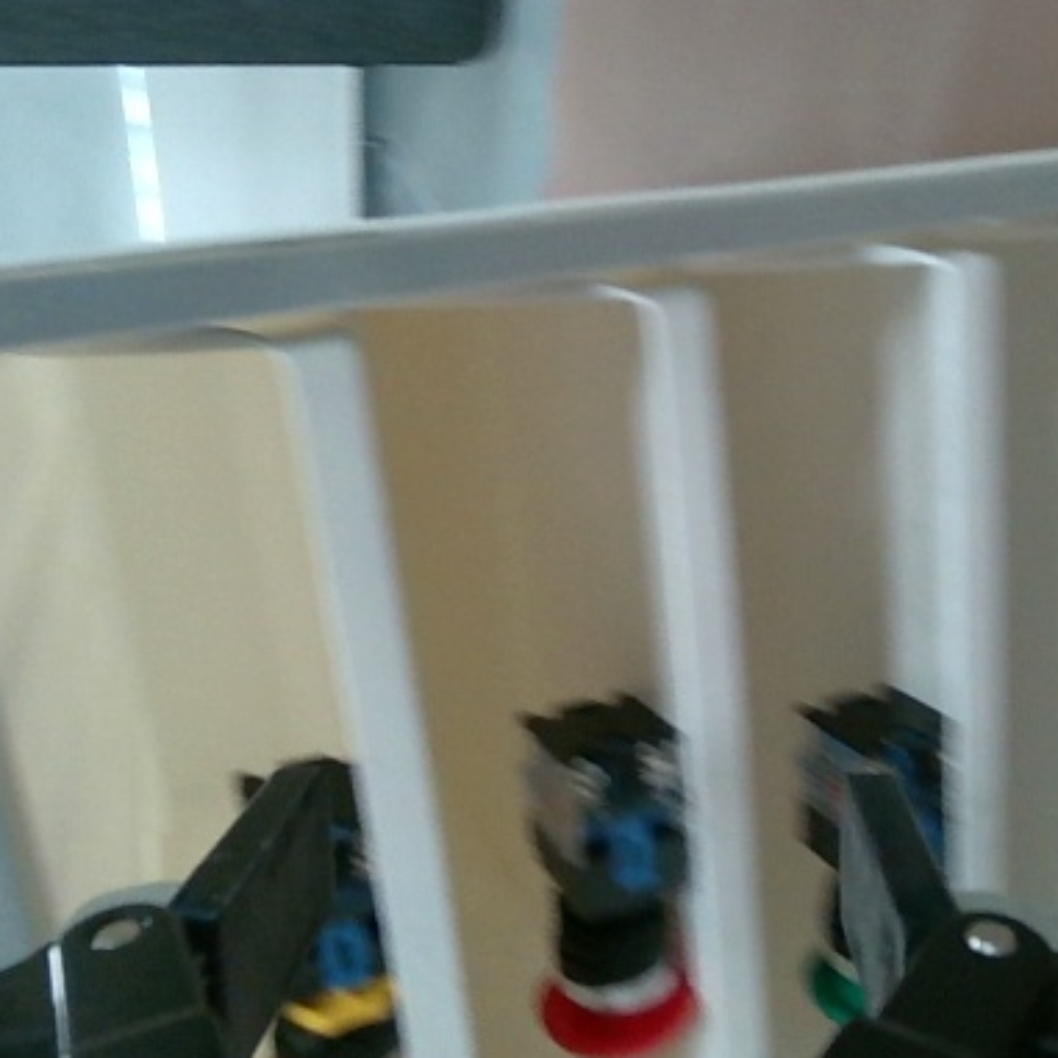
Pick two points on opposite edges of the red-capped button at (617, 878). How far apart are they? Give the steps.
Actual size: about 3.1 cm
Opposite edges: (554, 882), (684, 875)
Size in pixels = sqrt((684 - 554)^2 + (882 - 875)^2) = 130 px
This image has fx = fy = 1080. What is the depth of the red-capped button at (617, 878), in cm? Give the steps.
Depth = focal length * actual size / size in pixels = 1080 * 3.1 / 130 = 25.8 cm
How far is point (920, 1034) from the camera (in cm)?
8.9
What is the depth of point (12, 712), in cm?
16.8
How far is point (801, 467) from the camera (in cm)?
25.7
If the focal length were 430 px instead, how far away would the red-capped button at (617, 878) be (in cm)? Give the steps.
Depth = focal length * actual size / size in pixels = 430 * 3.1 / 130 = 10.3 cm
